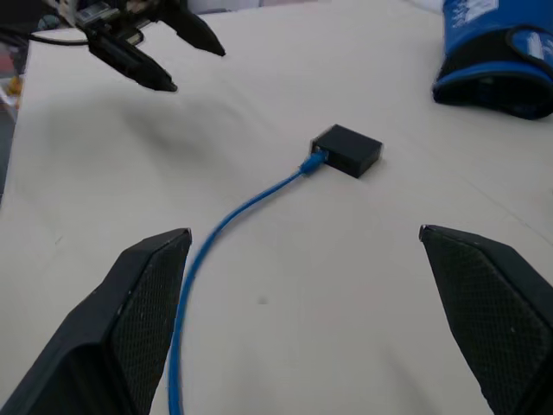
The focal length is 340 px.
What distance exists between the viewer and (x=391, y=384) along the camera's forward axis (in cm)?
16.2

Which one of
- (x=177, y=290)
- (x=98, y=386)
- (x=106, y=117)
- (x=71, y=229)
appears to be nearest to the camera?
(x=98, y=386)

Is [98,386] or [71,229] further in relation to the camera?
[71,229]

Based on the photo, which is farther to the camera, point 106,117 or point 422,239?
point 106,117

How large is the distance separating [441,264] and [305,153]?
245mm

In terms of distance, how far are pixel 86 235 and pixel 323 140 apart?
21.0 centimetres

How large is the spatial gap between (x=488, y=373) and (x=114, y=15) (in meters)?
0.341

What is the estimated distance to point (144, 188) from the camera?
285 millimetres

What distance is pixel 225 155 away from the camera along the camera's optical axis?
321mm

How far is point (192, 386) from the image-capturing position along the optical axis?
172 millimetres

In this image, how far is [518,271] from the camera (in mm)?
68

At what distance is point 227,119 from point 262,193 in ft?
0.418

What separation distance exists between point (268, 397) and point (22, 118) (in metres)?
0.380

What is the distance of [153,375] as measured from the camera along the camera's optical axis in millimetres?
73

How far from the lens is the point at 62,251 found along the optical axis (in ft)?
0.779

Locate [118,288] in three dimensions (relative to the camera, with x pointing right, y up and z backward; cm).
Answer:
(-3.0, -1.6, -6.6)

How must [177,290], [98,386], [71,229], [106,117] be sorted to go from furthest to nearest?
1. [106,117]
2. [71,229]
3. [177,290]
4. [98,386]

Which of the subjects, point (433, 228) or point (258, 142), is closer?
point (433, 228)

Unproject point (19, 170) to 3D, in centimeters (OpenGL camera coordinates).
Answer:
(-22.7, 3.3, -30.3)

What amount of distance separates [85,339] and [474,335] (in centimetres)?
8.0

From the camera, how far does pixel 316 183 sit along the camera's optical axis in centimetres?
29.5

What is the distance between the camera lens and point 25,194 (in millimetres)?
280

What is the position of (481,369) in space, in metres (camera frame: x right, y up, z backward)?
(0.046, -0.036, -0.074)
